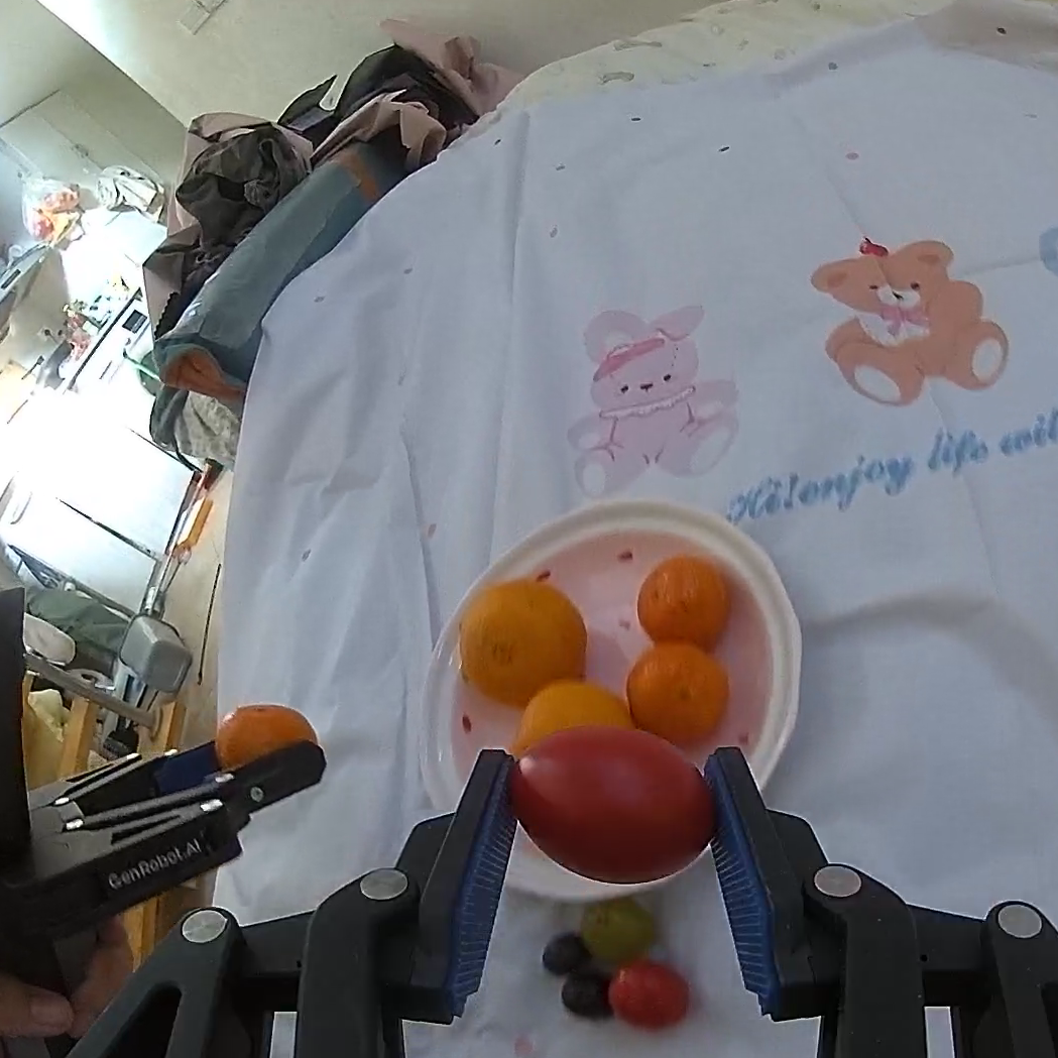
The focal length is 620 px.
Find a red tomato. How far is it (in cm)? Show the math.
Pixel: (610, 801)
Edge pixels: (611, 727), (611, 882)
Size in pixels = 882 - 727 = 155 px
Actual size ≈ 2.9 cm
Distance from the camera = focal length × actual size / size in pixels = 620 × 2.9 / 155 = 11.6 cm
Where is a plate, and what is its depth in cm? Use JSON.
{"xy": [598, 551], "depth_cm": 33.6}
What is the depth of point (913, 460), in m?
0.266
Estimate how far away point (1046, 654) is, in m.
0.202
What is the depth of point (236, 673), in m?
0.440
